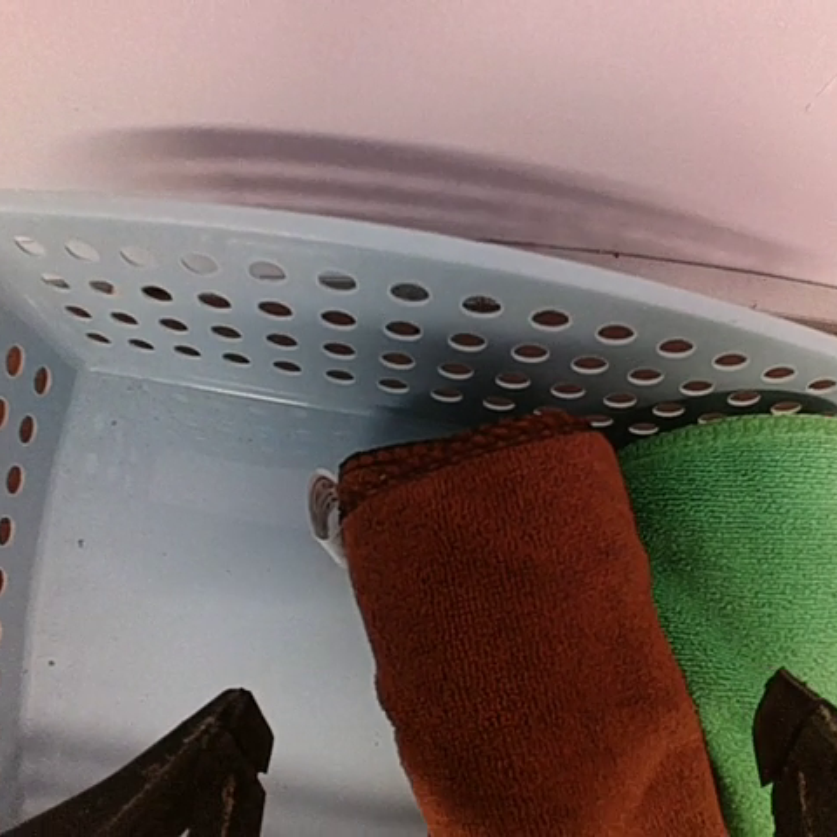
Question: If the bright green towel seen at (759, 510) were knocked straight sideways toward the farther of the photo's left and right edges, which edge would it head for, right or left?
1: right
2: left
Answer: 2

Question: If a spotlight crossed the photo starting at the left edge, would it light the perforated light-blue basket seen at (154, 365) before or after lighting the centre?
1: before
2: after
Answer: 1

